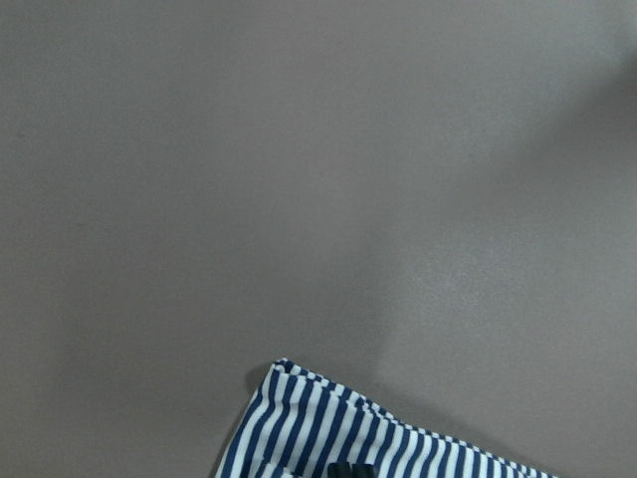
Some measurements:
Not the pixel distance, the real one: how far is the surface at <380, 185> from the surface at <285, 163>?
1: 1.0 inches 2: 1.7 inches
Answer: 2
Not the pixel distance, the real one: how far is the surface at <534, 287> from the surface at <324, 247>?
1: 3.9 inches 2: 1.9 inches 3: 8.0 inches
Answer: 1
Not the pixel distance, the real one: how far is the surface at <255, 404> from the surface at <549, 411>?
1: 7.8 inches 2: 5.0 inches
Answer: 2
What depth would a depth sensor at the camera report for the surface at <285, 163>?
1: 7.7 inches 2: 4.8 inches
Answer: 1
